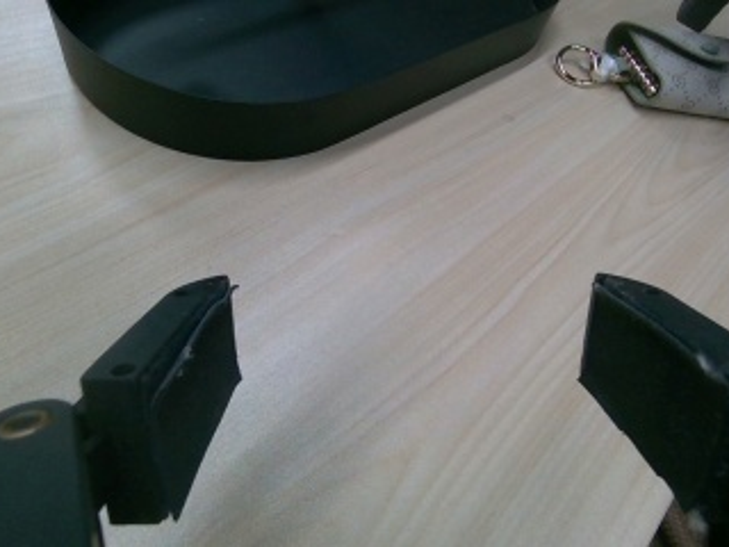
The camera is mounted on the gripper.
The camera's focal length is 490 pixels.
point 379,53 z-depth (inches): 10
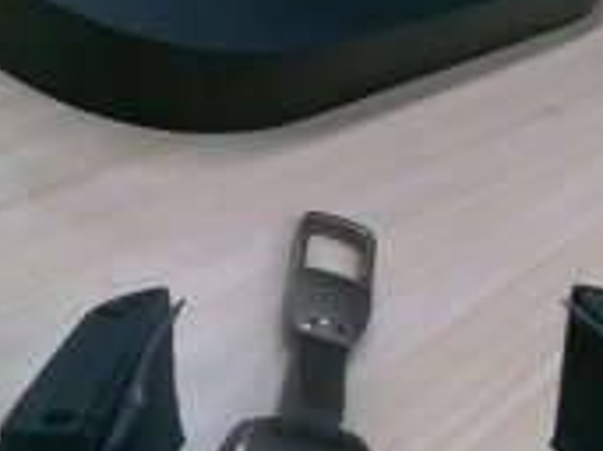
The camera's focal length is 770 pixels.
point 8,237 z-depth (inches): 7
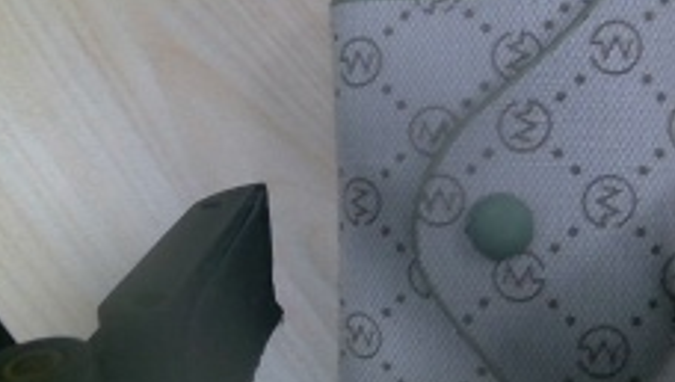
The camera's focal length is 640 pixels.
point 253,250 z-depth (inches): 4
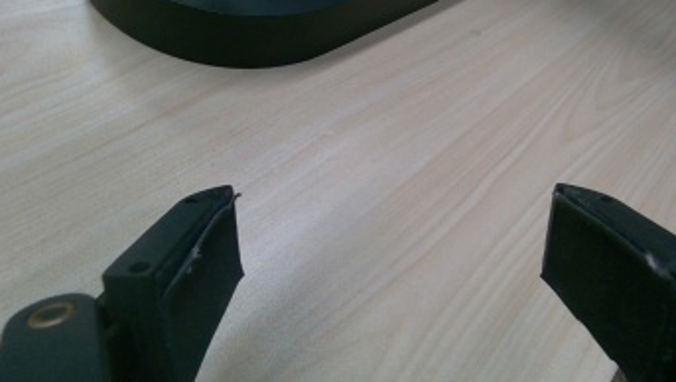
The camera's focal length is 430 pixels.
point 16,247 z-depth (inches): 5
